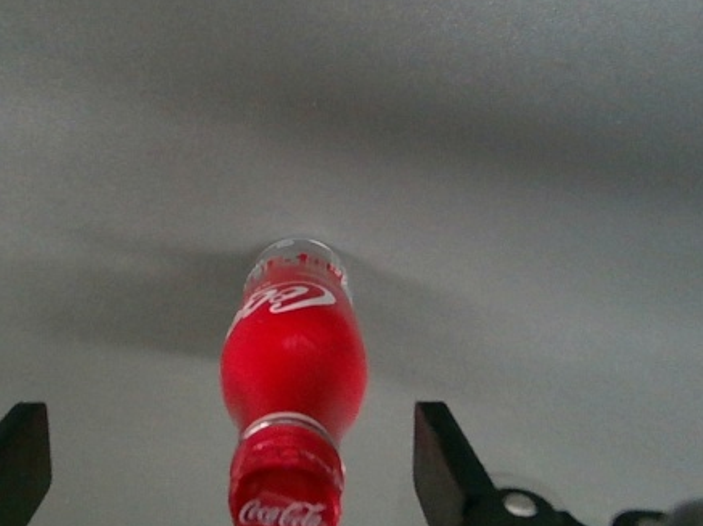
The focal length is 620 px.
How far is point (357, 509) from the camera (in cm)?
33.6
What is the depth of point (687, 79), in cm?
29.6
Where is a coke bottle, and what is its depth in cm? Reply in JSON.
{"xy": [293, 427], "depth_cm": 15.0}
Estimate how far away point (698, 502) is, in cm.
32.4
